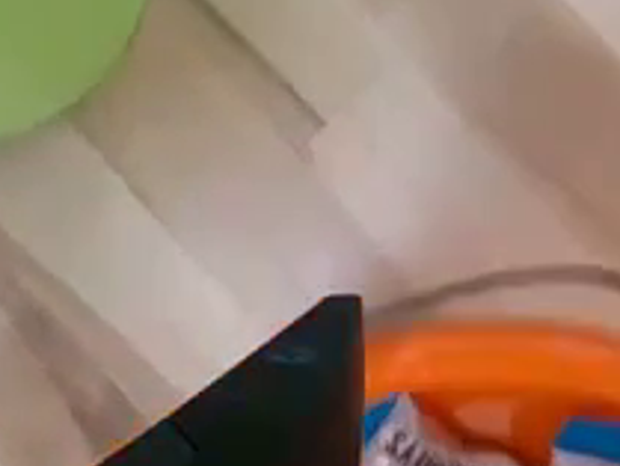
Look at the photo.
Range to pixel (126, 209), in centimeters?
30.1 cm
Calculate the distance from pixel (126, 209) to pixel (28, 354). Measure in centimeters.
5.5 cm
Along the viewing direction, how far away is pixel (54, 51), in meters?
0.238 m
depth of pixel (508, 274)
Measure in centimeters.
27.7 cm
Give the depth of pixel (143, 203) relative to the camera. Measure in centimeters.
29.9 cm
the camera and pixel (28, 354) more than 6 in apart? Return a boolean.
true
